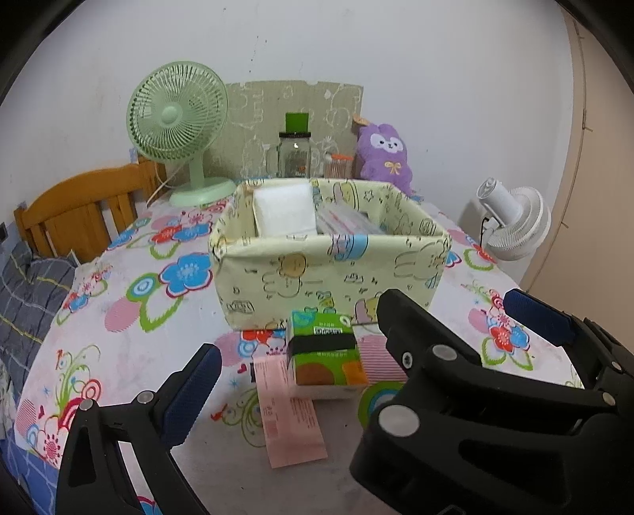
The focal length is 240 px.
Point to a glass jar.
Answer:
(295,155)

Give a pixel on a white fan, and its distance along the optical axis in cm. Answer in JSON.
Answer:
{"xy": [514, 222], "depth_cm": 57.5}

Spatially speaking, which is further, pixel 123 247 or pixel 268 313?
pixel 123 247

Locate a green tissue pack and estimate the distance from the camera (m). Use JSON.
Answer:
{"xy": [324, 353], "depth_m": 0.170}

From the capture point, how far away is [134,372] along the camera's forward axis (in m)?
0.16

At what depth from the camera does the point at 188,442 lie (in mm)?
128

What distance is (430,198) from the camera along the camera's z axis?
728 millimetres

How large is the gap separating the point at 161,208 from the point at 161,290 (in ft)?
1.04

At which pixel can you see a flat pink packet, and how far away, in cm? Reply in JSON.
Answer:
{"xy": [289, 416], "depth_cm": 14.9}

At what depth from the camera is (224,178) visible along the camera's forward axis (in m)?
0.57

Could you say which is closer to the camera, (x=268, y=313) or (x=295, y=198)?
(x=268, y=313)

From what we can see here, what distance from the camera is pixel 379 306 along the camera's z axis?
0.10 metres

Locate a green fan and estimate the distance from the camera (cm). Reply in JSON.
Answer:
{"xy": [178, 119], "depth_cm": 31.5}

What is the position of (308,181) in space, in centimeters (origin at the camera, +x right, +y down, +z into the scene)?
(-1.4, -11.6, 28.0)

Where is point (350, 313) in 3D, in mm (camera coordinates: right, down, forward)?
(27, 33, 214)

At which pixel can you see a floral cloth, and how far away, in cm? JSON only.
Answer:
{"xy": [139, 337], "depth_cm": 19.6}

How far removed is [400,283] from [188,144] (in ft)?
1.44

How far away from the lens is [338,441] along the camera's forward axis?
0.469ft

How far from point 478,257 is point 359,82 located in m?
0.53

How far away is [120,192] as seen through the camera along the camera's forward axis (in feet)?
1.72

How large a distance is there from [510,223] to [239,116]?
0.86 metres

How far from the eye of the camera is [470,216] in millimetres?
785

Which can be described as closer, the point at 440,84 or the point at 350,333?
the point at 350,333
